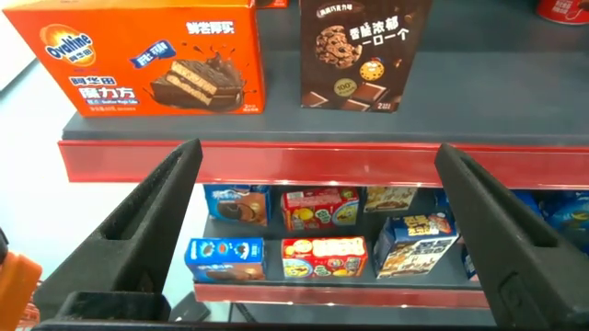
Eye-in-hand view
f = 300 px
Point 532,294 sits 7cm from the camera.
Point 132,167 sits 22cm from the camera.
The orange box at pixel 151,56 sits 19cm from the camera.
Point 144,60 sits 19cm from the camera.
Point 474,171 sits 11cm from the camera.
